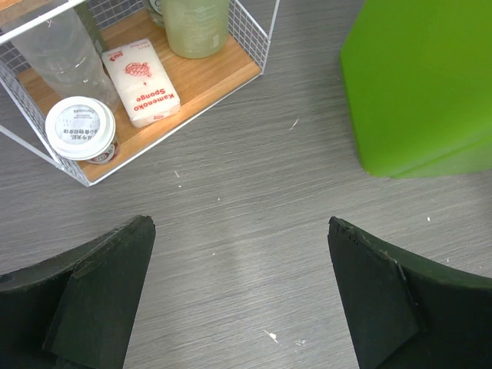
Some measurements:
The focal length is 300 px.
To crop the lidded cup near column 81, row 127 out of this picture while leaving the pale green bottle near column 194, row 23 in, which edge, left or right, should the crop come from?
Answer:
left
Sliding the camera sideways to get the white sponge packet near column 140, row 81 out of the shot quickest, which way should it move, left or right?
Answer:
right
The arm nudges the pale green bottle near column 194, row 23 directly toward the lidded cup near column 81, row 127. In which image direction does the pale green bottle near column 194, row 23 move, left or right?
Answer:
left
